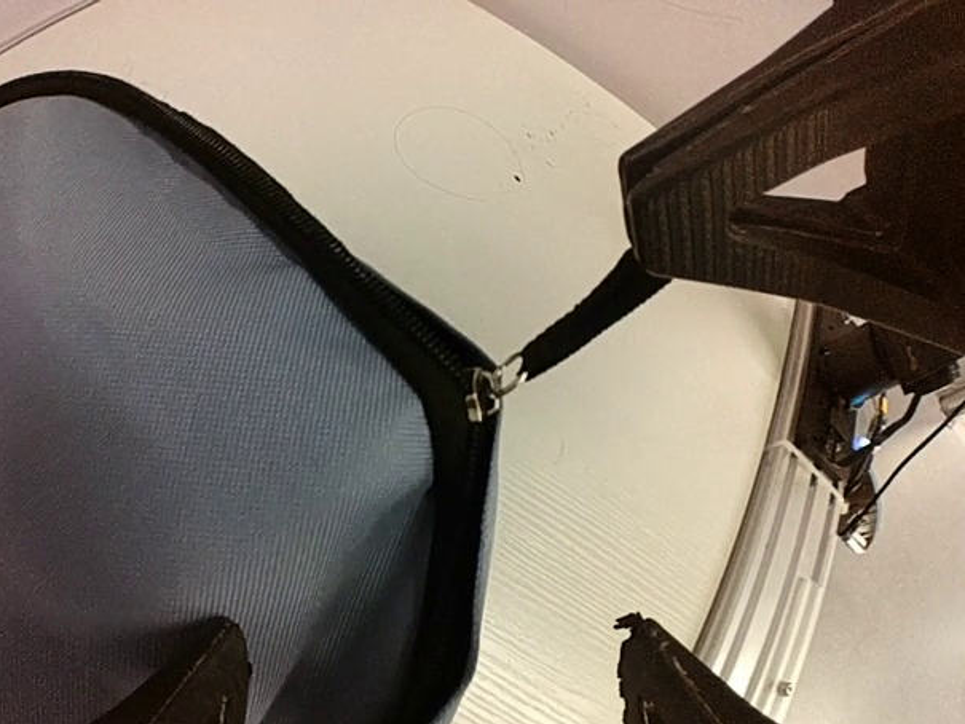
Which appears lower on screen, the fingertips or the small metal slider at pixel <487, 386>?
The fingertips
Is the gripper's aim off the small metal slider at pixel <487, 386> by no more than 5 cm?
Yes
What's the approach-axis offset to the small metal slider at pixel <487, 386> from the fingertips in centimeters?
3.8 cm
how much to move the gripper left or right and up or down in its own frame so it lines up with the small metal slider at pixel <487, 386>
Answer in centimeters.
Right 0.9 cm, up 3.6 cm
